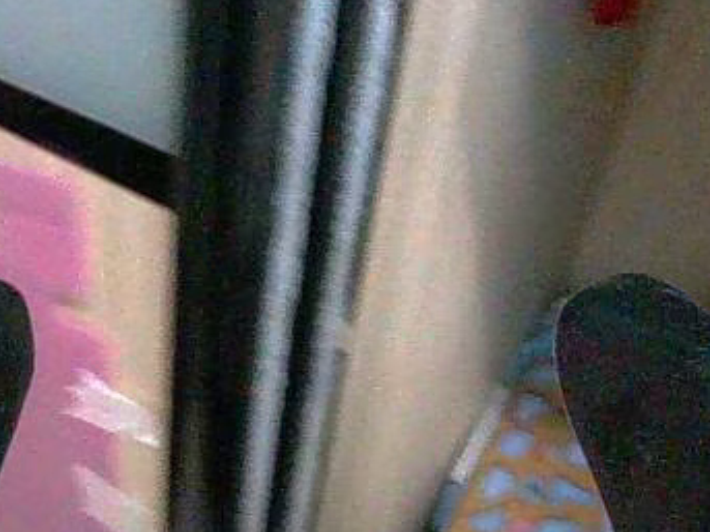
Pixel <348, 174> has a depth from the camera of 11.8 inches.
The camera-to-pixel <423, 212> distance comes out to 16.8 inches.
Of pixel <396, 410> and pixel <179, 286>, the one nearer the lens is pixel <179, 286>.
